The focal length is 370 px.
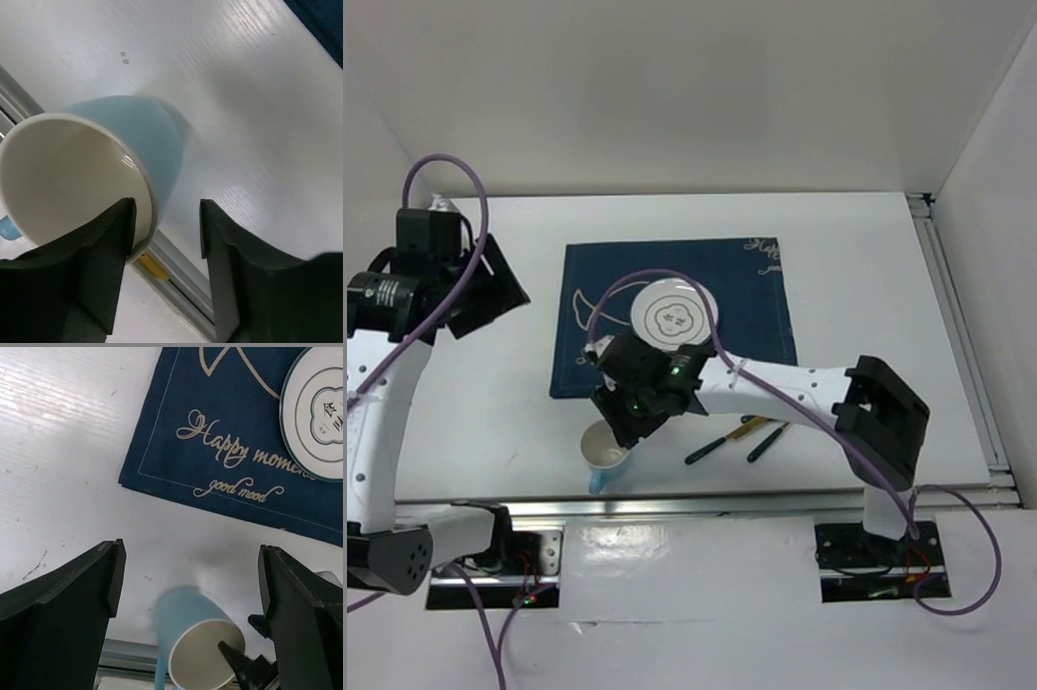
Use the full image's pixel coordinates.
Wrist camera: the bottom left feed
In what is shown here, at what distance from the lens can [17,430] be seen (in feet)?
1.23

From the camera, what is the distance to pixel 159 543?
1.438 feet

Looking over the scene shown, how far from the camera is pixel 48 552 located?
16.17 inches

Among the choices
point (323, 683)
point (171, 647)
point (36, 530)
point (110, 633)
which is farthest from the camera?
point (110, 633)

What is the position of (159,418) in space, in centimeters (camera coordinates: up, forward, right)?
(10.9, 40.3, -1.3)

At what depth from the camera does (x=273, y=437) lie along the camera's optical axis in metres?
0.44

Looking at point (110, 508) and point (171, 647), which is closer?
point (171, 647)

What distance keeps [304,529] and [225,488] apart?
0.13 metres

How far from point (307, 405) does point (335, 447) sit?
7.0 cm

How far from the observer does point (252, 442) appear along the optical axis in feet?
1.43

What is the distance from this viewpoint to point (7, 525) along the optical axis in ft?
1.30

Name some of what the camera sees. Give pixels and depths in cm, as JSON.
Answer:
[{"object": "plate", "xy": [339, 407], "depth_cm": 44.9}, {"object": "placemat", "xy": [185, 403], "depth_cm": 40.6}]

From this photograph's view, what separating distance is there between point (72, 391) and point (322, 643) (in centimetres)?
36.5

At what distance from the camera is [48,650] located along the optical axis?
9.2cm

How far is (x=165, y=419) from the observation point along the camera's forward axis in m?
0.41

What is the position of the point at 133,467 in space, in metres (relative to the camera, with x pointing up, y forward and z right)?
(0.056, 0.408, -0.040)

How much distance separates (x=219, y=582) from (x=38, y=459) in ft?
0.84

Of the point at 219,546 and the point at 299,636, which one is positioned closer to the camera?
the point at 299,636
